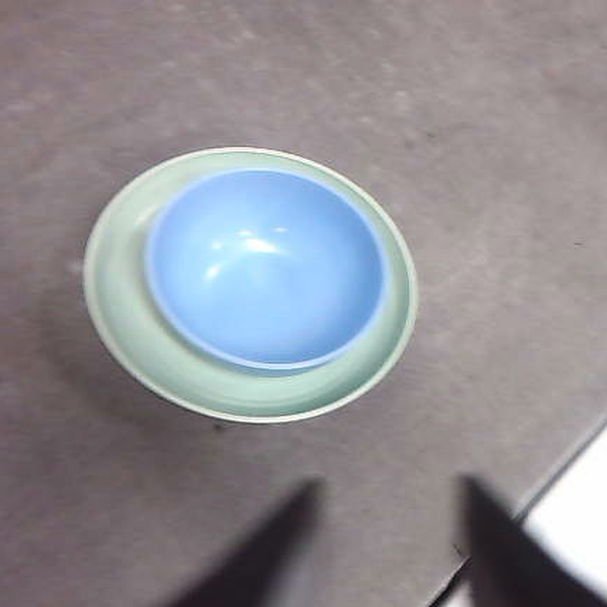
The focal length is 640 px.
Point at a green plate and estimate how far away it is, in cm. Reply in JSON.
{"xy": [119, 304], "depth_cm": 38.1}
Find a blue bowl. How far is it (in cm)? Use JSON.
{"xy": [265, 265], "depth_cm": 42.5}
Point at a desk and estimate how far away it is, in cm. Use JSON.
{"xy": [565, 214], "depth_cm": 52.2}
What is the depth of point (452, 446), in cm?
40.7
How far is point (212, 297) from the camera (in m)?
0.404
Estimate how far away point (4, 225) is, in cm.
39.9
